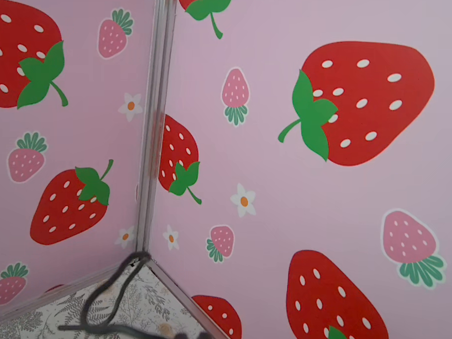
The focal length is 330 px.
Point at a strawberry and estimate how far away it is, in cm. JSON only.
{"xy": [373, 82], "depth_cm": 44.6}
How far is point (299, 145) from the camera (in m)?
0.543
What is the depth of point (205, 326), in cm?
74.3
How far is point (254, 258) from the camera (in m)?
0.652
